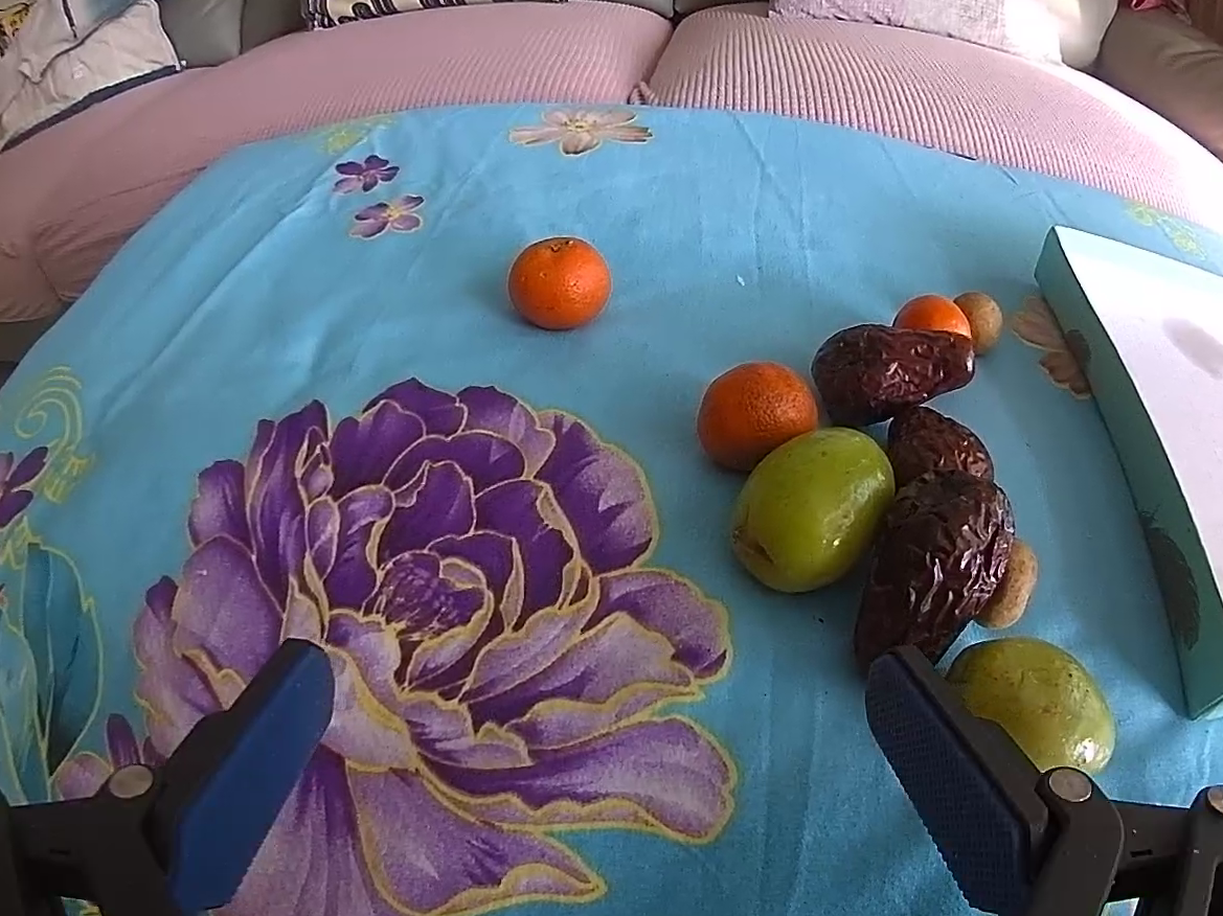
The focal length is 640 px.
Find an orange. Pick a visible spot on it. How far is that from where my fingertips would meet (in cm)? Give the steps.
Where the fingertips would meet: at (594, 624), depth ≈ 13.1 cm
Orange: at (754, 406), depth ≈ 18.2 cm
Ahead = object depth - fingertip depth = 18.2 - 13.1 = 5.1 cm
Right of the fingertips ≈ 4.6 cm
Down from the fingertips ≈ -4.9 cm
Distance = √(ahead² + right² + down²) = √(5.1² + 4.6² + (-4.9)²) = 8.4 cm
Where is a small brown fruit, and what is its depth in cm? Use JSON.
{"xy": [1004, 609], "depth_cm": 14.7}
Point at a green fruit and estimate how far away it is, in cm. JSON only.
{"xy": [813, 505], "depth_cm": 15.2}
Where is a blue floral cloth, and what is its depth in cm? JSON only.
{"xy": [597, 817], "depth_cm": 13.2}
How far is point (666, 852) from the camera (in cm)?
12.7
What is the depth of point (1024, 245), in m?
0.286
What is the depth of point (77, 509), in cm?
18.8
